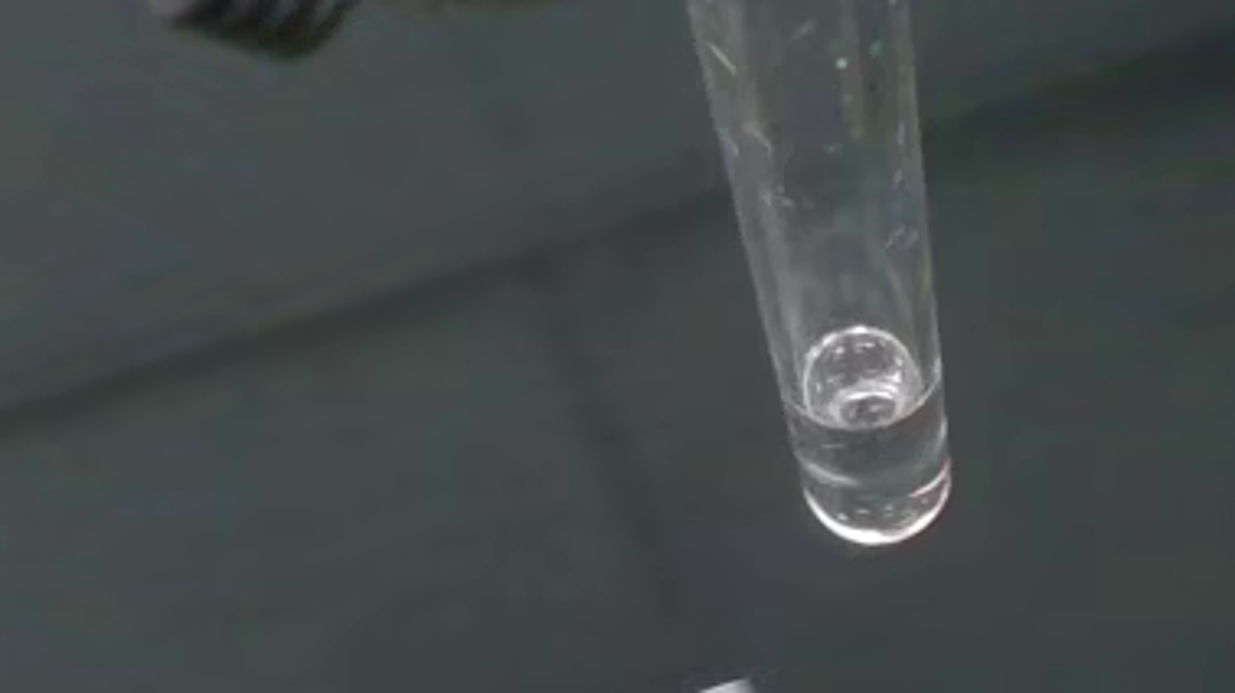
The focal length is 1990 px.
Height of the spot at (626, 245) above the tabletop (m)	0.000
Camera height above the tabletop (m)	0.416
